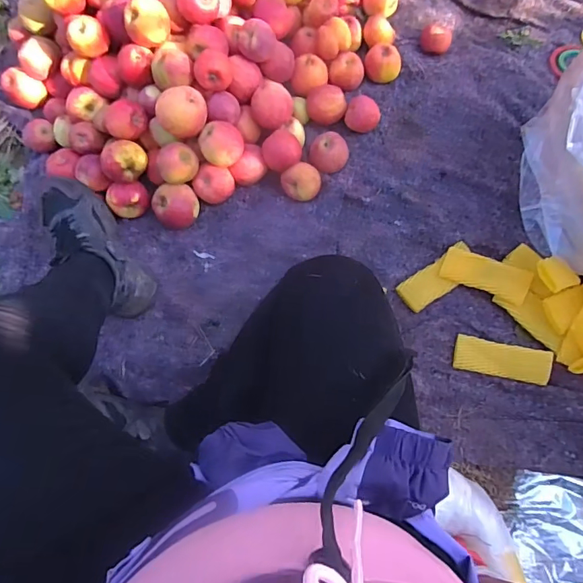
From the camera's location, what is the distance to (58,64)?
0.996 meters

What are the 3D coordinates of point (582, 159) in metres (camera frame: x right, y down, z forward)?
(0.409, -0.185, 0.643)

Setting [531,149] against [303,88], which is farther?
[303,88]

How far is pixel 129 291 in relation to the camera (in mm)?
872

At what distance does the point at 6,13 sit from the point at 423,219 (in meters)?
1.139

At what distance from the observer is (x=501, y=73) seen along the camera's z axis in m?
0.981

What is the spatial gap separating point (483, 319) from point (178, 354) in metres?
0.569

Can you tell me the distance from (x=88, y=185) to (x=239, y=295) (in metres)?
0.357

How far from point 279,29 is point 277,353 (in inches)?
27.31

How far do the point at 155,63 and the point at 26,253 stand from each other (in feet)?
1.473

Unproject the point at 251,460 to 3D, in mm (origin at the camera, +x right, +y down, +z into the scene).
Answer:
(-42, 180, 510)

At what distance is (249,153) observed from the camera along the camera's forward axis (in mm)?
900

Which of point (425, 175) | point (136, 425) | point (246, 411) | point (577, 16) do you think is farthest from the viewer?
point (577, 16)

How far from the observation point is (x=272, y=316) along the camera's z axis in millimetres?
741

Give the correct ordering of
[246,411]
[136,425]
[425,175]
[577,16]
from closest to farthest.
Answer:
[246,411]
[136,425]
[425,175]
[577,16]

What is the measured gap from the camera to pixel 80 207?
862mm

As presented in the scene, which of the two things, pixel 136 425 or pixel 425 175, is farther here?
pixel 425 175

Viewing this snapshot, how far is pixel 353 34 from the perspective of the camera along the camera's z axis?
996 millimetres

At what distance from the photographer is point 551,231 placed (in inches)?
31.26

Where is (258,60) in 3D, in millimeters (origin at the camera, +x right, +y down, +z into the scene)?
(-65, -452, 910)

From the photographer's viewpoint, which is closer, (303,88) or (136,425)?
(136,425)

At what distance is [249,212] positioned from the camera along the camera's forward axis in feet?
3.137

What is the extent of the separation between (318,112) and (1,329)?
706 millimetres
